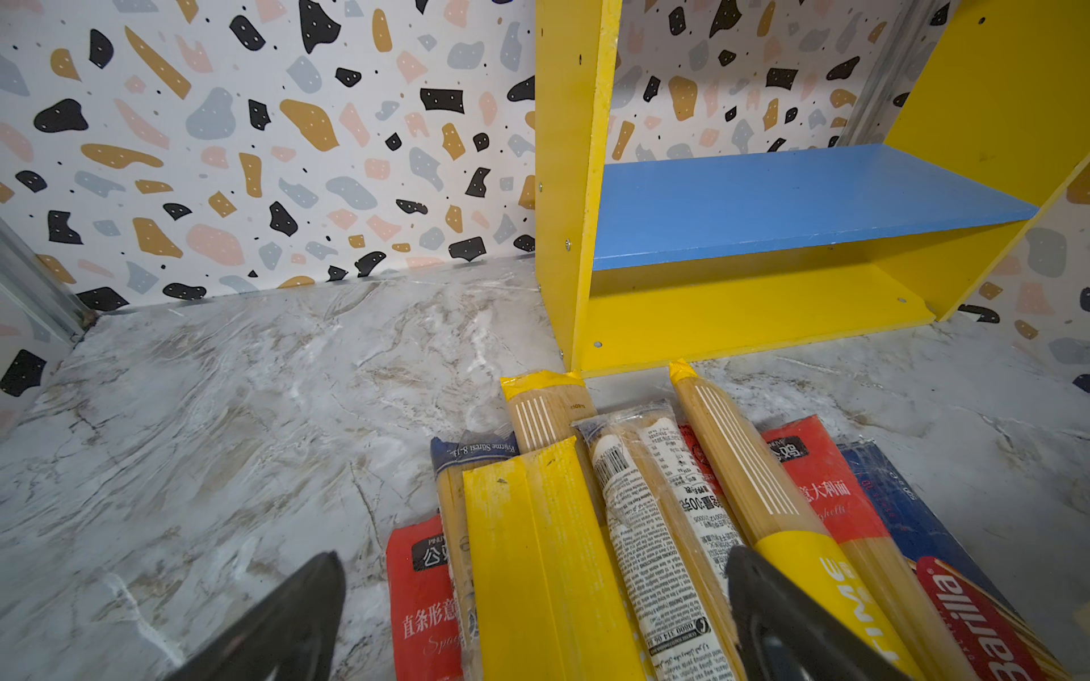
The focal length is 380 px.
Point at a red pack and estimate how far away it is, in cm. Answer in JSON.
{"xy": [422, 589], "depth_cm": 25.9}
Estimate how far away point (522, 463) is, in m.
0.276
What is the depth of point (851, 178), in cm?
44.9
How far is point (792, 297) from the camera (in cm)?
51.7
